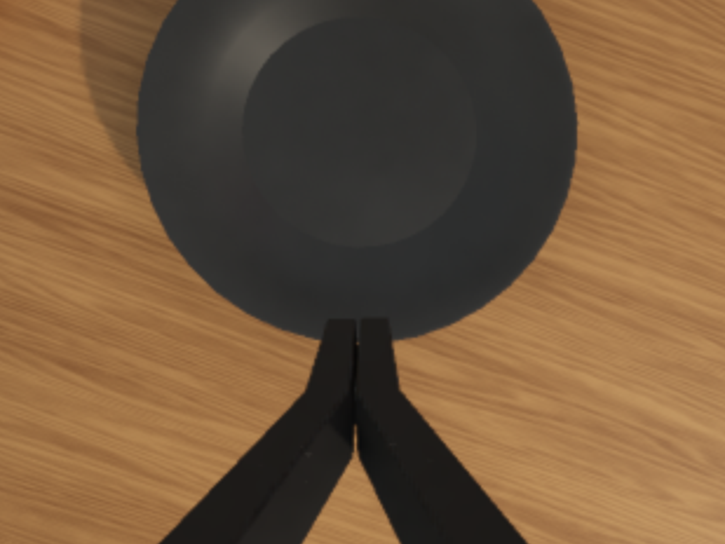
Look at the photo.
<question>Depth of the plate near 357,125 from the viewer?</question>
<answer>About 28.5cm.</answer>
<question>Distance of the plate near 357,125 relative to point 184,80?</question>
<answer>About 6.9cm.</answer>
<question>Which is farther out, point 26,465 or point 374,22?</question>
<answer>Point 26,465.</answer>
<question>Point 524,404 — depth?</question>
<answer>About 33.7cm.</answer>
<question>How far back from the lens is point 346,207?</question>
<answer>About 29.9cm.</answer>
<question>Depth-wise, point 64,524 or point 184,80: which comes first?</question>
<answer>Point 184,80.</answer>
<question>If you measured straight from point 524,404 to point 346,207 with a ruler, what would you get?</question>
<answer>About 12.6cm.</answer>
